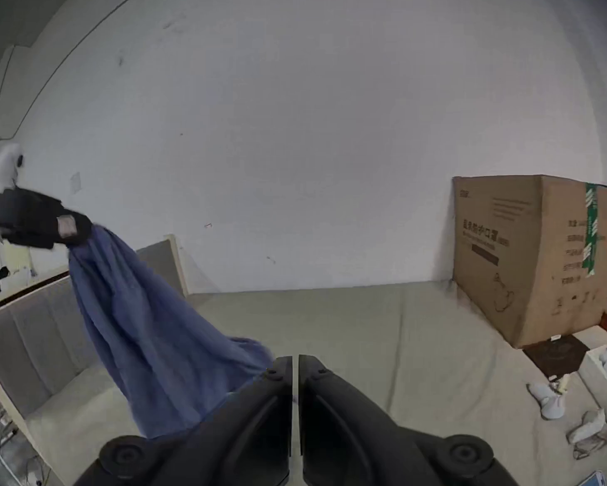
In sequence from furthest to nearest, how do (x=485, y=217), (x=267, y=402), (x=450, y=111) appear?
1. (x=450, y=111)
2. (x=485, y=217)
3. (x=267, y=402)

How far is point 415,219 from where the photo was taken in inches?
40.86

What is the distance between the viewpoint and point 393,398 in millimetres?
439

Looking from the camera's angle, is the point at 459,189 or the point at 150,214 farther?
the point at 150,214

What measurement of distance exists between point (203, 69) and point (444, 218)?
4.895 ft

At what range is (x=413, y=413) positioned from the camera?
0.38 meters

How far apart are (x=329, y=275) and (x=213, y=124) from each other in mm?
992

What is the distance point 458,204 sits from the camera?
936 millimetres

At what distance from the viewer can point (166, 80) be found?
1.07 m

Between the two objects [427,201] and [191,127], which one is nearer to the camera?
[427,201]

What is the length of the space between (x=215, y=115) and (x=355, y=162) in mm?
764

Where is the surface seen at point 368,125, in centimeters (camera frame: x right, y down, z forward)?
(30.0, -53.9, 98.1)

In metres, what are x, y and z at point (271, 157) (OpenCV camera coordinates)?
(-0.149, -0.412, 1.091)

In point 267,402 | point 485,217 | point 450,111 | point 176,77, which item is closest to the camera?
point 267,402

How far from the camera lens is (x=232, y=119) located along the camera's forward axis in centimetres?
107.6

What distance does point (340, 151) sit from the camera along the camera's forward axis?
1.03 meters

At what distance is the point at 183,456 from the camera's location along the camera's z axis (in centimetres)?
3.8

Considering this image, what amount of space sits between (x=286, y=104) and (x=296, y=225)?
59.4 centimetres

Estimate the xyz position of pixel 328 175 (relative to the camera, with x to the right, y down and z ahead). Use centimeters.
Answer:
(11.8, -31.3, 106.5)

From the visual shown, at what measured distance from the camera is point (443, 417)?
0.35 m

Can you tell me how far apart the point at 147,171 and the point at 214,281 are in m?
0.82

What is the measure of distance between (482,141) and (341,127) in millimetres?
709

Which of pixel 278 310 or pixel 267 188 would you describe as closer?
pixel 278 310
